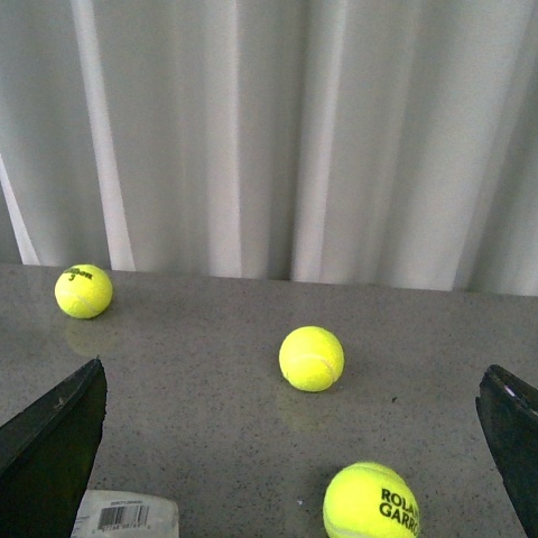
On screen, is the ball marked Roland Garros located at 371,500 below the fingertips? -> Yes.
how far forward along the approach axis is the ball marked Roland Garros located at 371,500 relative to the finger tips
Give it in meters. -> Something like 0.106 meters.
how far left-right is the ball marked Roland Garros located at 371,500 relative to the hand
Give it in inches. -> Just about 2.9 inches right.
